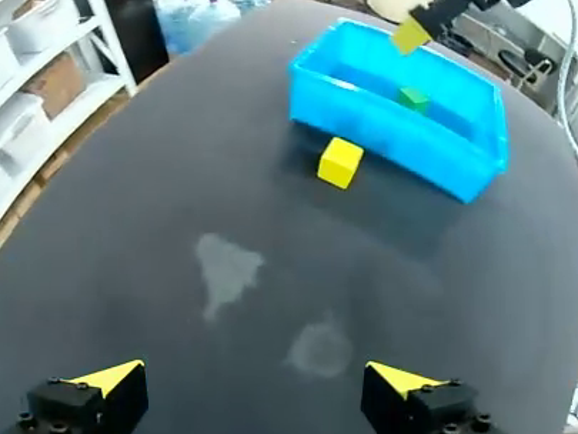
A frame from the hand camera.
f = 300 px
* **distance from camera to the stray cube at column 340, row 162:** 26.3 cm.
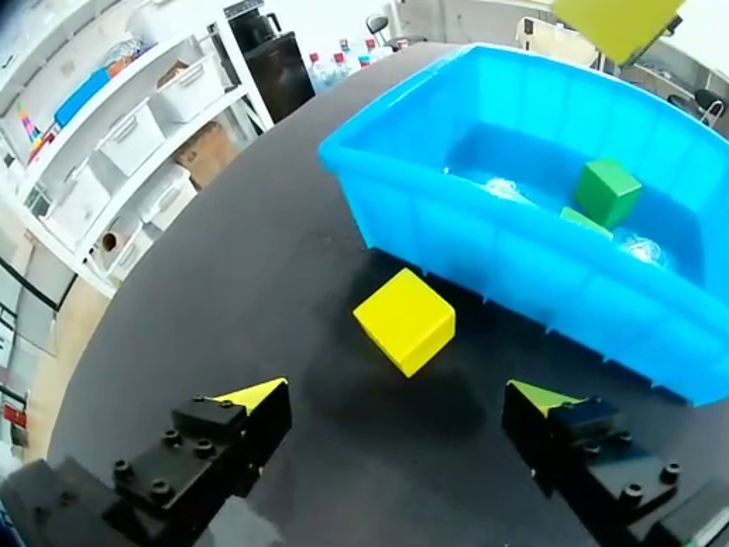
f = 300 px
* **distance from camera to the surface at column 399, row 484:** 10.5 cm.
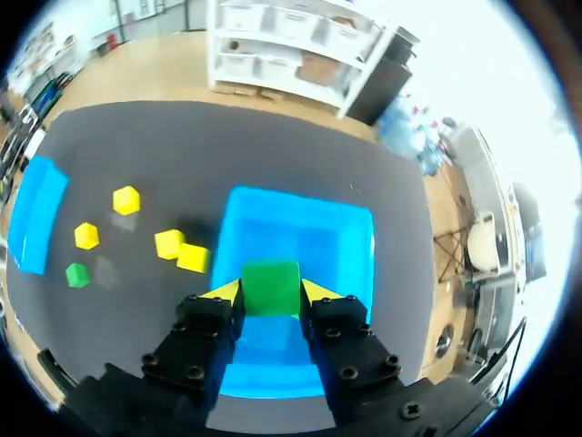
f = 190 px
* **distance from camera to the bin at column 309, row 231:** 26.4 cm.
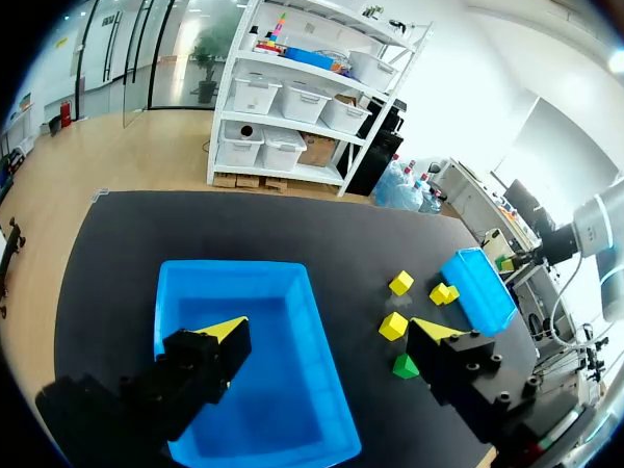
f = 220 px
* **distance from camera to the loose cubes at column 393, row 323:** 29.2 cm.
